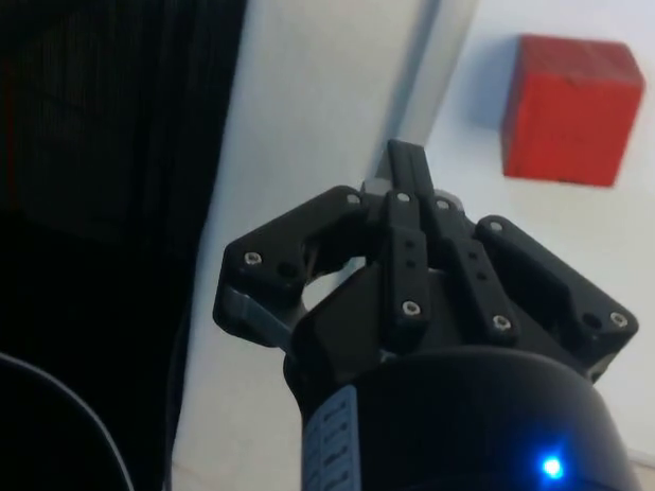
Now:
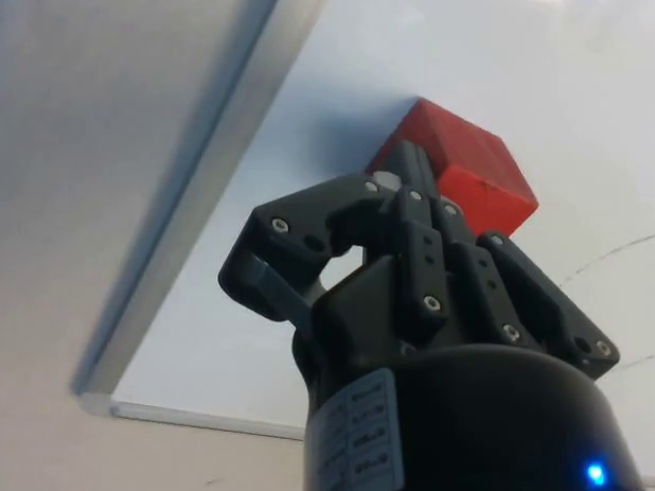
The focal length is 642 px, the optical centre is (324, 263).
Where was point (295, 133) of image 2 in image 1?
[481, 90]
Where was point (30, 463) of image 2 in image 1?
[284, 425]
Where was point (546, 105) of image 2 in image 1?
out of view
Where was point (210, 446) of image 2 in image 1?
hidden
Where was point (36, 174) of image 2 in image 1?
[281, 152]
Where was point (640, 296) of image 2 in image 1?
out of view
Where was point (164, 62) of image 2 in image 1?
[369, 43]
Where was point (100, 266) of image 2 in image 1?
hidden
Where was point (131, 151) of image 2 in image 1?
[349, 125]
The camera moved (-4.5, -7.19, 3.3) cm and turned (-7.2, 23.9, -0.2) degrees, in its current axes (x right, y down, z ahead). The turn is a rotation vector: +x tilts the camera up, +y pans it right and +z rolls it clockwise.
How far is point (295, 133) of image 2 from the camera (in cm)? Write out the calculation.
In image 1: (481, 90)
Lens distortion: small
Corrected for the turn = (481, 90) rotated by (7.2, -23.9, 0.2) degrees = (210, 2)
Parallax in y = 2 − 133 = -131 px
Pixels from centre = 2 − 263 = -261 px
Depth = (focal length × move down − pixels from centre × move ahead) / parallax = (642 × (-7.19) − (-261) × 3.3) / (-131) = (-4615.98 − (-861.3)) / (-131) = -3754.68 / (-131) = 28.7 cm
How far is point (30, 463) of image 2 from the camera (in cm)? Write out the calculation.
In image 1: (284, 425)
Lens distortion: small
Corrected for the turn = (284, 425) rotated by (7.2, -23.9, 0.2) degrees = (-6, 354)
Parallax in y = 354 − 463 = -109 px
Pixels from centre = 354 − 263 = 91 px
Depth = (focal length × move down − pixels from centre × move ahead) / parallax = (642 × (-7.19) − 91 × 3.3) / (-109) = (-4615.98 − 300.3) / (-109) = -4916.28 / (-109) = 45.1 cm
